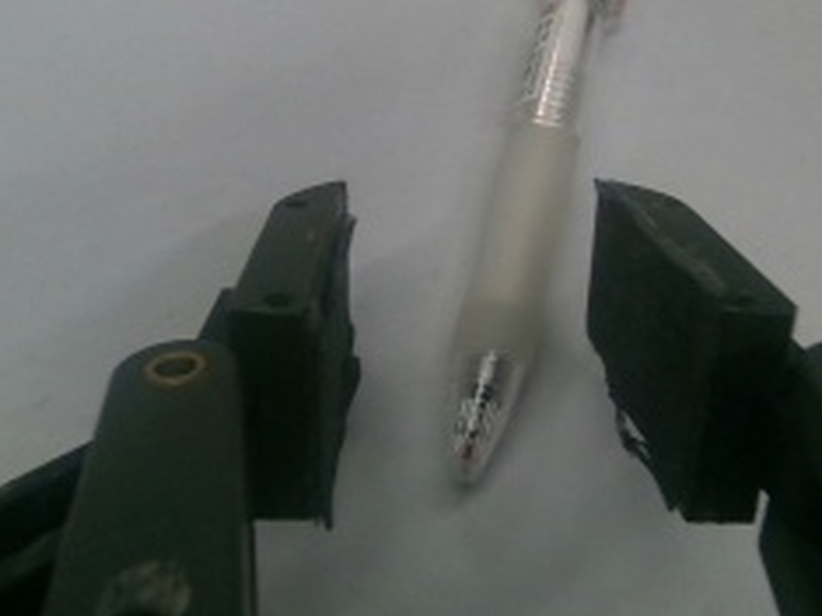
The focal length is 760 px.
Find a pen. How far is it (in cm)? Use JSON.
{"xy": [501, 320], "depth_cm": 10.8}
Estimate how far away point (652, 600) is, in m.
0.10
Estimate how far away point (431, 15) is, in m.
0.14
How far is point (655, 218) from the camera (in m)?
0.09
